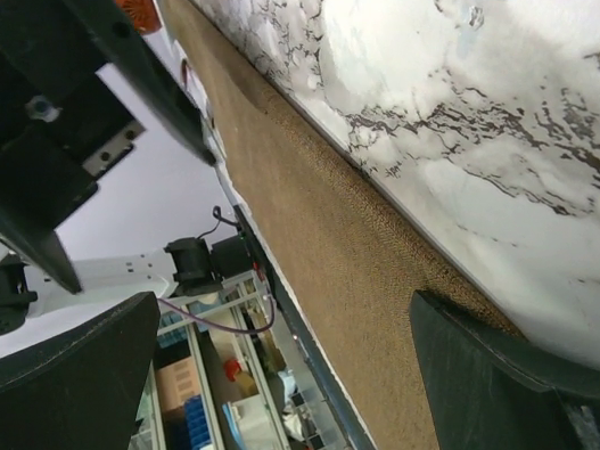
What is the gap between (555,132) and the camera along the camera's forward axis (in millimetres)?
74

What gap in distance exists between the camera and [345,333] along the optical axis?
0.918 ft

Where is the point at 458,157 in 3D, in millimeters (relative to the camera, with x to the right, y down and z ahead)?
(36, -15, 103)

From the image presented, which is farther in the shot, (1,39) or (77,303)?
(77,303)

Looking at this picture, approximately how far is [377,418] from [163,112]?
0.23 metres

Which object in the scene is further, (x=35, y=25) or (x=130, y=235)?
(x=130, y=235)

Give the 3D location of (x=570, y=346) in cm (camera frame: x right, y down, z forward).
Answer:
(5.5, 2.5, 8.8)

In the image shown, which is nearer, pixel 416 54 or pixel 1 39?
pixel 416 54

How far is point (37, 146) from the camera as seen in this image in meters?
0.25

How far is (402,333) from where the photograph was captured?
0.588 feet

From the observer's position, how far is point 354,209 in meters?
0.17

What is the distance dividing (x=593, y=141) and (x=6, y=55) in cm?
25.9

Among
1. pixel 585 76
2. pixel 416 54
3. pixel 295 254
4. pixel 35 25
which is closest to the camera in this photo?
pixel 585 76

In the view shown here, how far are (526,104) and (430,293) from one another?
0.245 feet

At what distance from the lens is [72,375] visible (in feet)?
0.30

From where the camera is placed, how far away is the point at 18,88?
0.24m

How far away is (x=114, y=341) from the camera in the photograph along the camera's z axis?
11.4 cm

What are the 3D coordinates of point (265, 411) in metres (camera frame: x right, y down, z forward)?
(-0.186, 1.020, 2.396)

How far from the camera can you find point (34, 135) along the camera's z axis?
24.4 cm

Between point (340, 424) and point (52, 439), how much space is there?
0.47m

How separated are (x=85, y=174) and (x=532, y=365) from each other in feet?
0.84

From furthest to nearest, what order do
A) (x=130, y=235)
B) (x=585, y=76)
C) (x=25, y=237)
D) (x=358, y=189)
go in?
(x=130, y=235) → (x=25, y=237) → (x=358, y=189) → (x=585, y=76)

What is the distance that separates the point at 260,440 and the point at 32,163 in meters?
2.43
